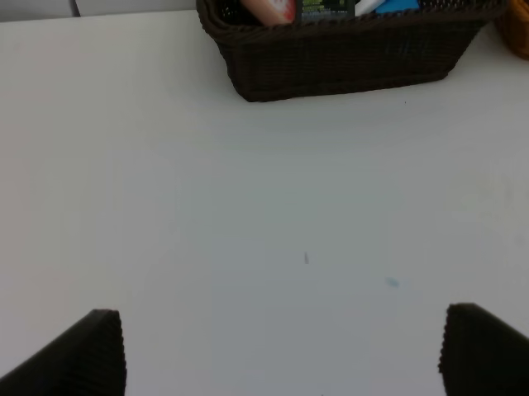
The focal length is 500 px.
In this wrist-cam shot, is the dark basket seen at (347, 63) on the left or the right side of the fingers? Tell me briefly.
Right, no doubt.
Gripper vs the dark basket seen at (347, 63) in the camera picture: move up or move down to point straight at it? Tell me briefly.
Should be up.
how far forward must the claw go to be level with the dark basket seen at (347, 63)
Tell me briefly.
About 342 mm along the axis.
